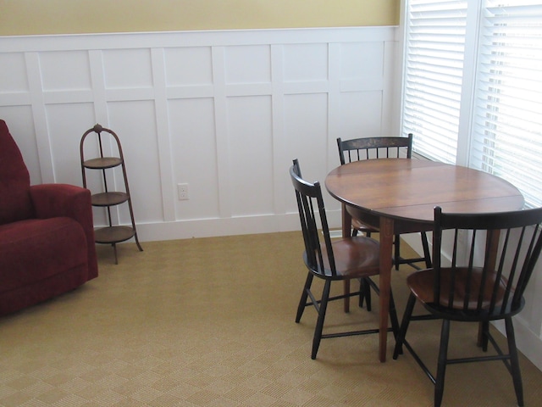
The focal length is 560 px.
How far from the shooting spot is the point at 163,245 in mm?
4000

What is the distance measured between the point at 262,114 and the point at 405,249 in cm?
136

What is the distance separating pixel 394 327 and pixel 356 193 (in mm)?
663

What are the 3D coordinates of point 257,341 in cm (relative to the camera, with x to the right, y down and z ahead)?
(-6, 67, 274)

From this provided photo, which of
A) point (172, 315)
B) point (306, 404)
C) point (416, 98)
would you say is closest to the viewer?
point (306, 404)

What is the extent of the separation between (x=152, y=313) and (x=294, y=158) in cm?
158

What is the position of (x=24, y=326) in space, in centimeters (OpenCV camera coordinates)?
(-130, 65, 293)

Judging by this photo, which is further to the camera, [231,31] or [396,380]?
[231,31]

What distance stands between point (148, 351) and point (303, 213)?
3.29 ft

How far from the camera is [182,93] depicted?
12.6ft

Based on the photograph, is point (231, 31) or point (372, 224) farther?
point (231, 31)

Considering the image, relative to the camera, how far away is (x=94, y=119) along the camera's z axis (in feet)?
12.5

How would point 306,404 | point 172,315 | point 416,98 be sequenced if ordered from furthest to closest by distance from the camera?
point 416,98 > point 172,315 > point 306,404

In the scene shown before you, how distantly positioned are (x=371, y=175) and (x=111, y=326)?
155 cm

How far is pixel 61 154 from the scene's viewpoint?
385 cm

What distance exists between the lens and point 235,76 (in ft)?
12.7

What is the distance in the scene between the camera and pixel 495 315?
2098mm

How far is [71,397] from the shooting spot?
2371mm

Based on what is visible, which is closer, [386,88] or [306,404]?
[306,404]

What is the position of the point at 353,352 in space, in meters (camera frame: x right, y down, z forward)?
(0.39, 0.70, 2.62)

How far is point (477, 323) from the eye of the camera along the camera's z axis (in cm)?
278

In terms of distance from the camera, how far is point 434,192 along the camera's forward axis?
2.50m

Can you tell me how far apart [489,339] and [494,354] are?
0.46ft
